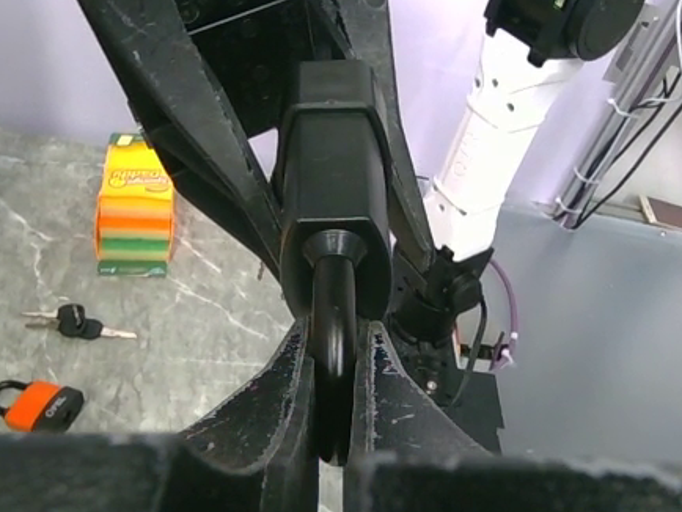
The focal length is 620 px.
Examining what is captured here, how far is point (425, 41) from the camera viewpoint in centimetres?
74.8

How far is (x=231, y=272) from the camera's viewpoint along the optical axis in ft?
2.23

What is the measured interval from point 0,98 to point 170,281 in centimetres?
36.9

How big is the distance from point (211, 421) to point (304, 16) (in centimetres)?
13.8

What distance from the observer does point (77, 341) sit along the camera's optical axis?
57.4 centimetres

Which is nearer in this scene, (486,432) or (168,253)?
(486,432)

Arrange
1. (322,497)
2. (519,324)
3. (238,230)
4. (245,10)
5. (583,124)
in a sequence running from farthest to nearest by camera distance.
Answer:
1. (583,124)
2. (519,324)
3. (238,230)
4. (245,10)
5. (322,497)

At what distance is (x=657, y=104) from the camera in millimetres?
758

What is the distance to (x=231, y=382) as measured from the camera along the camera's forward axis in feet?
1.89

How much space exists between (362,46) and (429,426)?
11.5 cm

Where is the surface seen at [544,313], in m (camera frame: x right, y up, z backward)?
(0.247, -0.070, -0.734)

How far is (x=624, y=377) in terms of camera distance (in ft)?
2.25

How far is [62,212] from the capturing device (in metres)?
0.69

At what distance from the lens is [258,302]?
0.66 meters

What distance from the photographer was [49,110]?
2.646 ft

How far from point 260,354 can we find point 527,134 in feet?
1.06

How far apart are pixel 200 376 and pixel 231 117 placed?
17.70 inches

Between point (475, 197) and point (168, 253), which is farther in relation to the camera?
point (168, 253)

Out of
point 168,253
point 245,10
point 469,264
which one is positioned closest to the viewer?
point 245,10

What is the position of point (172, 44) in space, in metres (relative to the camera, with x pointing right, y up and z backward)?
(-0.041, 0.051, -0.151)

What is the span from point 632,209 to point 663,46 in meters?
0.32

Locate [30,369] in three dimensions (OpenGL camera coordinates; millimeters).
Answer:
(-269, -99, -544)

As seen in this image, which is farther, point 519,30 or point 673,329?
point 673,329
